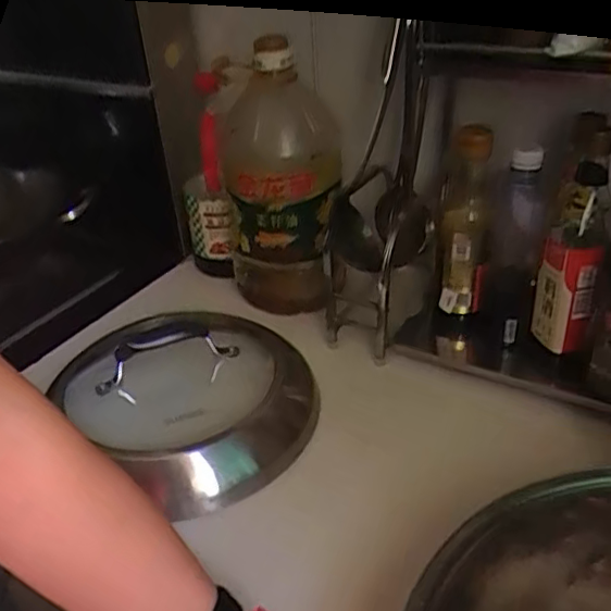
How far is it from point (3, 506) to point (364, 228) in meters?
0.50

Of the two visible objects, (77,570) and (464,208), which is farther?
(464,208)

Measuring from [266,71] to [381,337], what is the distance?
0.34 metres

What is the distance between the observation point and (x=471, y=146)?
67.7 cm

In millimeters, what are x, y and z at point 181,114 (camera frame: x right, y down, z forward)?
(-172, -263, 895)

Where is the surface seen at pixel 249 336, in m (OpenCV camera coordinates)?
(-0.069, 0.038, 0.796)

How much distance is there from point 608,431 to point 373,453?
0.27m

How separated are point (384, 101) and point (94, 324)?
2.302 ft

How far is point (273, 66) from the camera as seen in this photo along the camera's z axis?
0.74 metres

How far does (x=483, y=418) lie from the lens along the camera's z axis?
742mm

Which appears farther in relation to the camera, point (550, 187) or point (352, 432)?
point (352, 432)

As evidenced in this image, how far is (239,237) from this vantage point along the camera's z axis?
2.756 feet

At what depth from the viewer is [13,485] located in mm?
330

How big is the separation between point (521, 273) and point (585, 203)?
0.10 metres

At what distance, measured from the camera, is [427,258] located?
842 mm

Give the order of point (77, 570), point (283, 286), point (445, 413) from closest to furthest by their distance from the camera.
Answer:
point (77, 570), point (445, 413), point (283, 286)

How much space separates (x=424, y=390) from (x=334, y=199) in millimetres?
251

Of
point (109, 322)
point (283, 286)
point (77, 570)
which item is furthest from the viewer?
point (109, 322)

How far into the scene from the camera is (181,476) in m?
0.65

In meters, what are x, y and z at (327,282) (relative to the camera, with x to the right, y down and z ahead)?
(0.027, -0.029, 0.797)

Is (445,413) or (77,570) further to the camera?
(445,413)

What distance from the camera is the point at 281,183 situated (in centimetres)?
75.5

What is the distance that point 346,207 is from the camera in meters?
0.74
